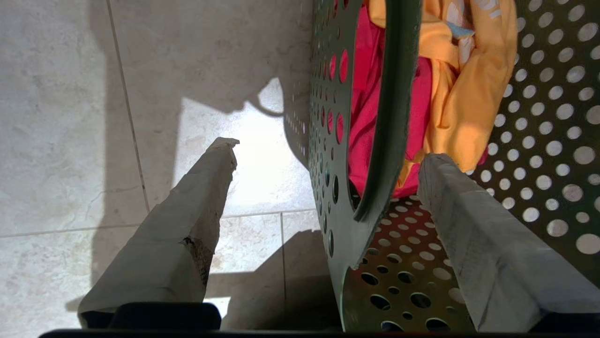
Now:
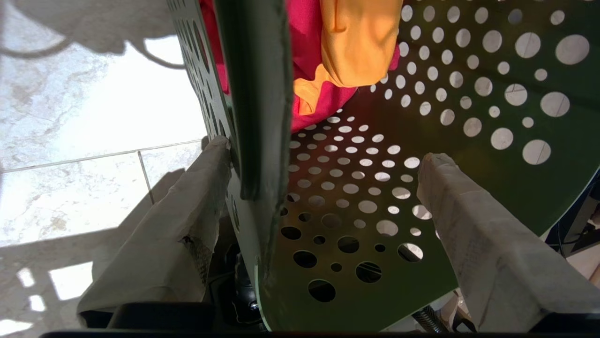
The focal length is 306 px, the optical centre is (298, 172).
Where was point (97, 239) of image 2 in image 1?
[237, 279]
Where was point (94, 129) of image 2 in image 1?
[255, 193]
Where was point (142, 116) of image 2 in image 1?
[289, 186]
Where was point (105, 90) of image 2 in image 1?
[268, 166]
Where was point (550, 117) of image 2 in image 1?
out of view
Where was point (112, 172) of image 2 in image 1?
[260, 227]
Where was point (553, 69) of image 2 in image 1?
out of view
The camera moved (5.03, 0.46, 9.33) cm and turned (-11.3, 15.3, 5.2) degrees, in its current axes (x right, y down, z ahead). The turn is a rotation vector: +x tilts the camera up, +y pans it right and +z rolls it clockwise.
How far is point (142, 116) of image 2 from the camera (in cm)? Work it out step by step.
In image 1: (289, 186)
Lens distortion: small
Without the rotation = (289, 186) rotated by (11.3, -15.3, -5.2) degrees = (202, 129)
Parallax in x = 202 - 142 = 60 px
Pixels from centre = 202 - 298 = -96 px
Depth = (focal length * move right - pixels from centre * move ahead) / parallax = (306 * 5.03 - (-96) * 9.33) / 60 = (1539.18 - (-895.68)) / 60 = 2434.86 / 60 = 40.6 cm
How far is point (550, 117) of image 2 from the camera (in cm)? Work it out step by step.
In image 1: out of view, so can't triangulate
Depth by eye: about 19.5 cm
